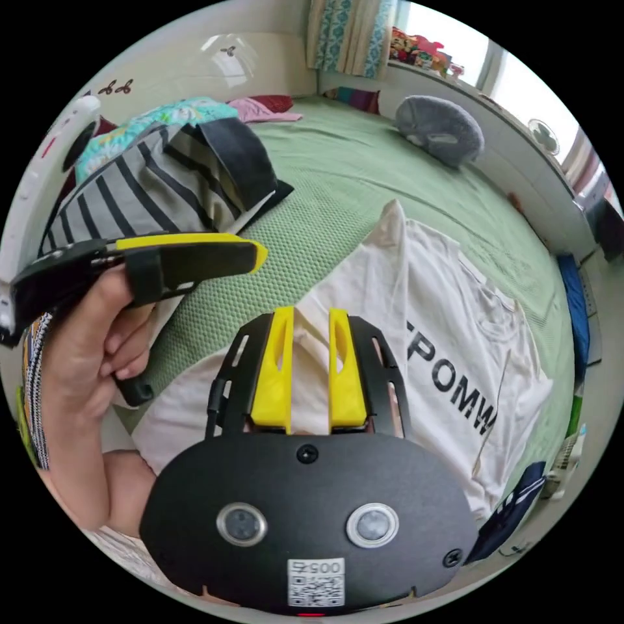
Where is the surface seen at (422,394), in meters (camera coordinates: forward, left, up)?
(0.200, -0.146, -0.101)

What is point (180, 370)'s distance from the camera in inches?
8.12

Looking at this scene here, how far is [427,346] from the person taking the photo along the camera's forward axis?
0.220m

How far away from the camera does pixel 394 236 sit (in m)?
0.253

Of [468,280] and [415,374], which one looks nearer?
[415,374]

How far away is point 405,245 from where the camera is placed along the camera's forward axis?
253 mm

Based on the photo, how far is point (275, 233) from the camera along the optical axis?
26.4 centimetres

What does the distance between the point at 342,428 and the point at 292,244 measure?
0.818 feet

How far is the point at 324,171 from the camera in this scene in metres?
0.344

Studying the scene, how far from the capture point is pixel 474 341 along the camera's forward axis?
0.220 meters

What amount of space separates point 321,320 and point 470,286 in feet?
0.913

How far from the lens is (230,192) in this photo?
160mm

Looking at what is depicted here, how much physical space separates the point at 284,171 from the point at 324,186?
11.0 centimetres

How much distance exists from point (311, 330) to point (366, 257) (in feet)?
0.442

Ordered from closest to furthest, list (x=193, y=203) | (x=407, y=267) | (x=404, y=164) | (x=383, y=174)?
(x=193, y=203) < (x=407, y=267) < (x=383, y=174) < (x=404, y=164)

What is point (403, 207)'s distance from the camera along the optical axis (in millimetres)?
317

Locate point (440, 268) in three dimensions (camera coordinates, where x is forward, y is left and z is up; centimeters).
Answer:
(25.3, -21.5, 8.1)

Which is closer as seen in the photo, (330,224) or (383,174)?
(330,224)

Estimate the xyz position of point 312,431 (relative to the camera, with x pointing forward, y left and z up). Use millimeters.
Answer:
(187, -2, -132)

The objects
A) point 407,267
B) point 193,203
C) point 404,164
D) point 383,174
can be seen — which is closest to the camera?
point 193,203

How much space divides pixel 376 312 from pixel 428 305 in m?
0.084

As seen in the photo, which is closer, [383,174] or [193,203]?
[193,203]

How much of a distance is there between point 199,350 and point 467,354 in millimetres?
387
